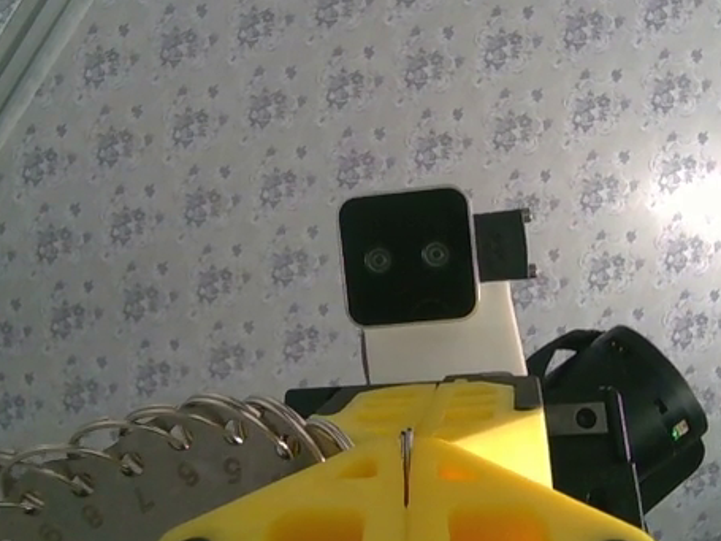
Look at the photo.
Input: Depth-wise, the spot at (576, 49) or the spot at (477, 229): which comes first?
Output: spot at (477, 229)
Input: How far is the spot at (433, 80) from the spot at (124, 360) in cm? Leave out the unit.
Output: 46.7
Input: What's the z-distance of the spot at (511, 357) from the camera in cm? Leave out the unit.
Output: 20.3
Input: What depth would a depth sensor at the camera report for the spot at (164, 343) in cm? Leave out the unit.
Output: 71.9
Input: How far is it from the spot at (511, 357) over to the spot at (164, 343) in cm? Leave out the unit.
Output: 58.5
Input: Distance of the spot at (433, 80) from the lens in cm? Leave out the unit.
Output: 65.7
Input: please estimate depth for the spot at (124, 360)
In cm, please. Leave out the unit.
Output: 72.5
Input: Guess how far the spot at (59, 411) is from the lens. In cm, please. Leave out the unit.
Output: 73.8
